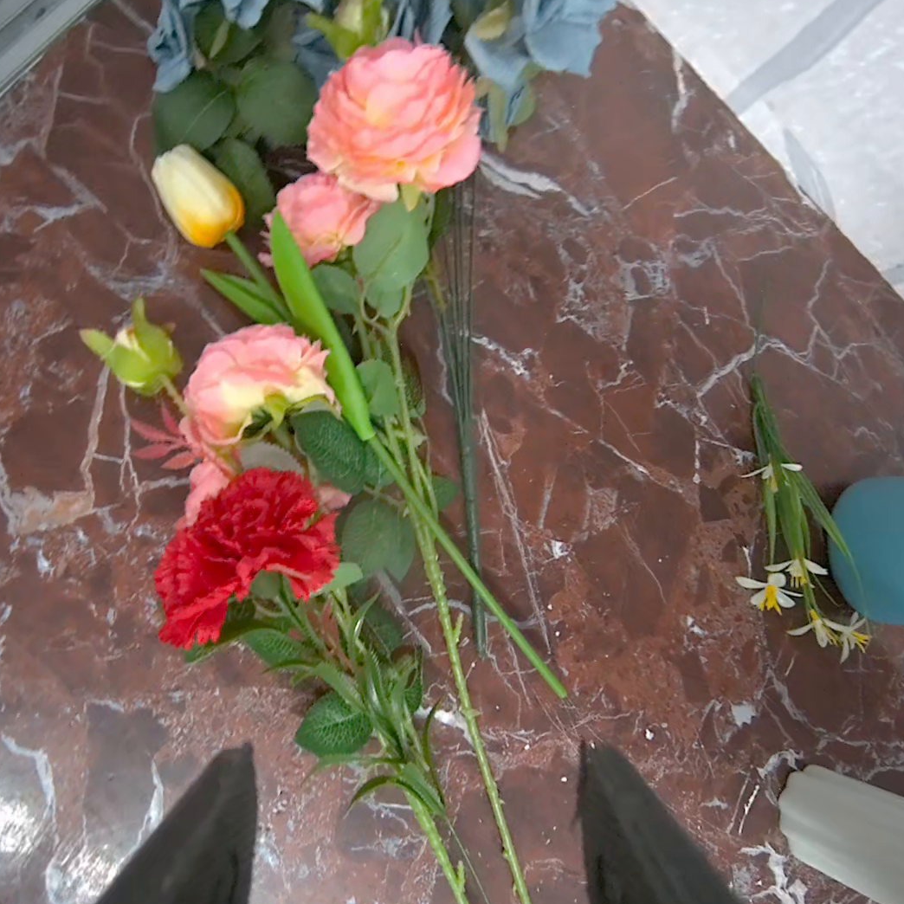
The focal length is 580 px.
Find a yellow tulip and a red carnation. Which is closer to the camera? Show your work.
Yellow tulip: pixel (198, 192), depth ≈ 27.7 cm
Red carnation: pixel (247, 552), depth ≈ 20.4 cm
Comparison: 20.4 < 27.7
Closer to the camera: red carnation
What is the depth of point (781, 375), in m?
0.444
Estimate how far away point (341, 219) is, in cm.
26.8
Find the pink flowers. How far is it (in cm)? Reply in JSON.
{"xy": [396, 118], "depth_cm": 23.3}
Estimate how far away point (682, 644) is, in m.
0.382
